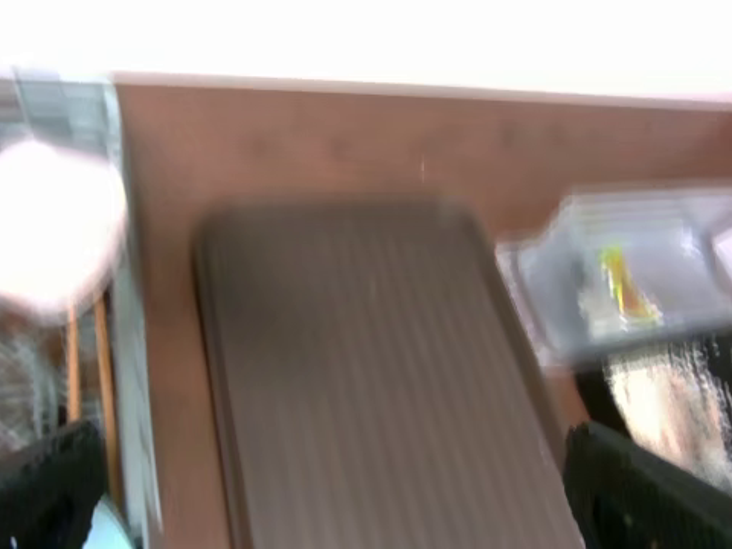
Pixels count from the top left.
Find the real distance, not the image one, between the spot at (456, 38) and the spot at (340, 48). I need it in m. Answer in a sentence.
The distance is about 0.140 m.
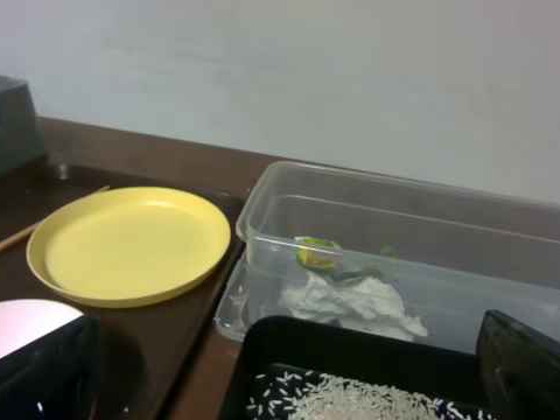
Find the real distance, not the image one, between the spot at (125, 267) and the spot at (112, 22). I need it in m. Answer in a sentence.
The distance is about 0.421 m.
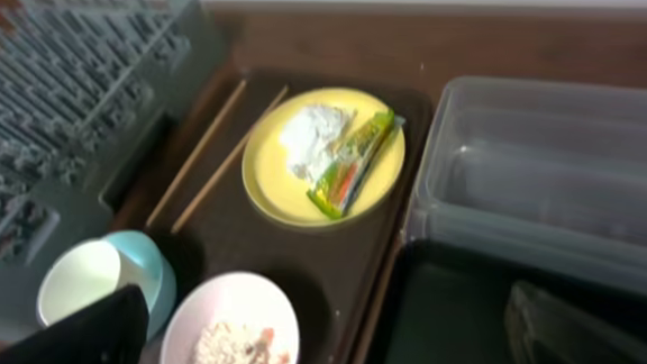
Find the real distance, not the image one, between the spot at (402, 133) and the spot at (383, 114). I need it in m. Answer in a sentence.
The distance is about 0.031 m.
